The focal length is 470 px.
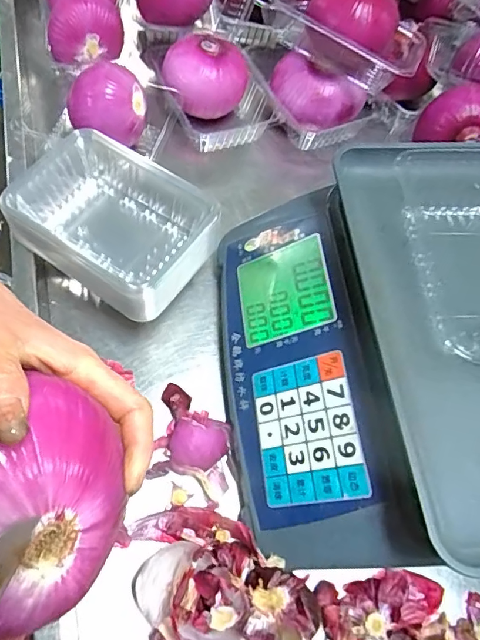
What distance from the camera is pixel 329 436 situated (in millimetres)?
366

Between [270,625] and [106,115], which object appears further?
[106,115]

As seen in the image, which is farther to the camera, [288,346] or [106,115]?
[106,115]

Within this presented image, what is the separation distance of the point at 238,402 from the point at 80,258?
0.616 ft

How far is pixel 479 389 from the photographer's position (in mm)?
355

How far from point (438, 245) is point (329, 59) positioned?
0.285m

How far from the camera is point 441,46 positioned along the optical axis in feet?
1.990

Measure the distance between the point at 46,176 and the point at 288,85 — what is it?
0.321m

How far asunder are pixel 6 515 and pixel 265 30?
67.6cm

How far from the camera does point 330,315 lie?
1.322ft

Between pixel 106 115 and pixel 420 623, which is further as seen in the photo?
pixel 106 115

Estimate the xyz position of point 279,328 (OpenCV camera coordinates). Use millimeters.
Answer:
(31, 9, 427)

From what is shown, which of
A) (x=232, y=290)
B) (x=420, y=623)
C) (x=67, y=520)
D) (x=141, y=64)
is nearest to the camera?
(x=67, y=520)

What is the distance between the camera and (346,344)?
15.07 inches

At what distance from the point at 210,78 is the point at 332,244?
0.943 feet

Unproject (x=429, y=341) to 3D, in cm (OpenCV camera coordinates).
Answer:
(13.5, 1.7, 36.7)

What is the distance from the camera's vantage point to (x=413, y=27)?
1.964ft

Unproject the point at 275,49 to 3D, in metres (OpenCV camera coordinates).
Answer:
(0.042, -0.372, 0.666)

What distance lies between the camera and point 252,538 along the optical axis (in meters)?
0.366

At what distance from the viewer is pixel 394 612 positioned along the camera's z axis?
0.379 meters

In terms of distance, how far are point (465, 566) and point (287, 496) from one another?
0.125 meters

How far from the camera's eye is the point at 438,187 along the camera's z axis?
439mm

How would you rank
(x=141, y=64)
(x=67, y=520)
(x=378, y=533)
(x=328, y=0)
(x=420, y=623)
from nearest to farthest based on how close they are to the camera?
1. (x=67, y=520)
2. (x=378, y=533)
3. (x=420, y=623)
4. (x=328, y=0)
5. (x=141, y=64)
